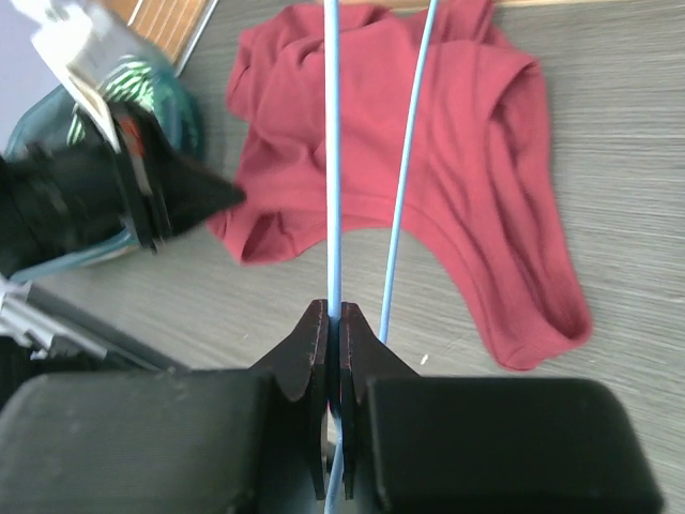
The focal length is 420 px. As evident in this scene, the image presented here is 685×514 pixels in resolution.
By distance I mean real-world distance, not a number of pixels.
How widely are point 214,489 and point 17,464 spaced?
0.014 meters

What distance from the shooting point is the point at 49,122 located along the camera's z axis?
573 mm

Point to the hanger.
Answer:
(333, 161)

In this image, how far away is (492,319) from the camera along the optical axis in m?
0.298

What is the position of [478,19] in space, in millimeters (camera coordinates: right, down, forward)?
(105, -183, 322)

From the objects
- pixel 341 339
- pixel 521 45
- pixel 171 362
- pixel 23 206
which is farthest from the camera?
pixel 171 362

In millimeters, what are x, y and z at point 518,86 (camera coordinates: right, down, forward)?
(124, -121, 294)

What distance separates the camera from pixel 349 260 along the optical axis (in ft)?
1.254

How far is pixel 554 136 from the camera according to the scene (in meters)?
0.306

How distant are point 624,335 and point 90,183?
1.178 feet

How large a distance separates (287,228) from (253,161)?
0.092 metres

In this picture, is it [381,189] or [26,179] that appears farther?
[381,189]

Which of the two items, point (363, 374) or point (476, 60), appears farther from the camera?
point (476, 60)

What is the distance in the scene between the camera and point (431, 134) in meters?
0.335

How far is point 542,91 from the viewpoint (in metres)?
0.289

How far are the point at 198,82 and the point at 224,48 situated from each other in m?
0.055

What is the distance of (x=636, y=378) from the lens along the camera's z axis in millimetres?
262

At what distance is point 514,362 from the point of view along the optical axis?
289 mm
